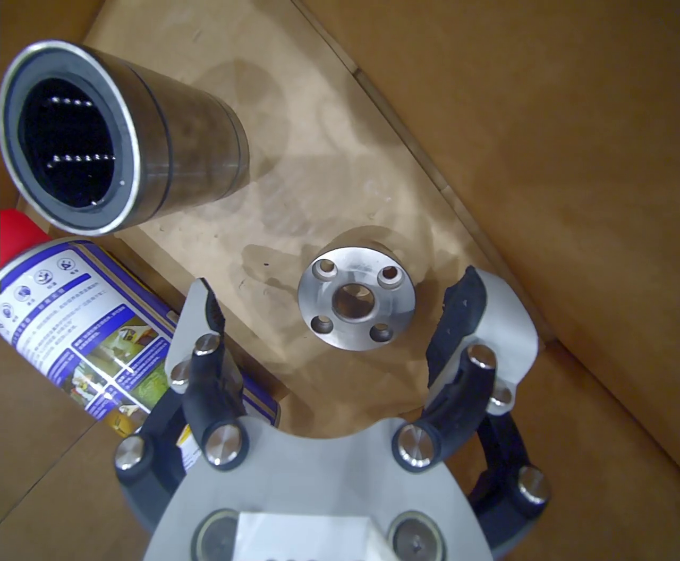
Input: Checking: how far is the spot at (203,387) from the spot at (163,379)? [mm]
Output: 72mm
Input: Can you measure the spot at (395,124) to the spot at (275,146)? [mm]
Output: 56mm
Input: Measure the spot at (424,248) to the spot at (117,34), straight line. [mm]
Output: 185mm
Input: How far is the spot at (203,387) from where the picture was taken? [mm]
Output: 70mm
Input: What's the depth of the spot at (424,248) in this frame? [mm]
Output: 129mm
